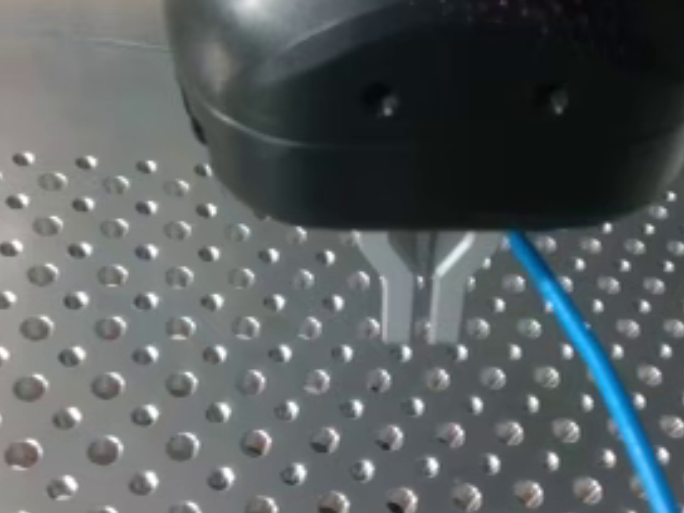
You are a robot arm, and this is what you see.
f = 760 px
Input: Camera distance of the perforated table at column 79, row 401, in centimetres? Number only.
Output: 21.4
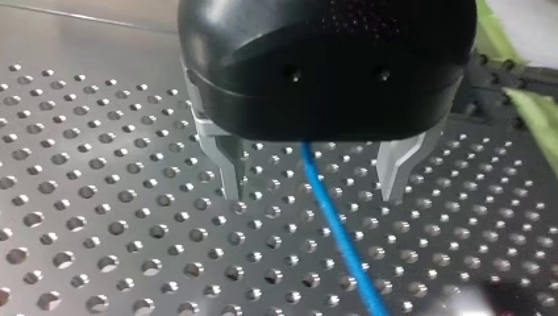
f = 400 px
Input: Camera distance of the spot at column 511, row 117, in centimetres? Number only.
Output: 34.3
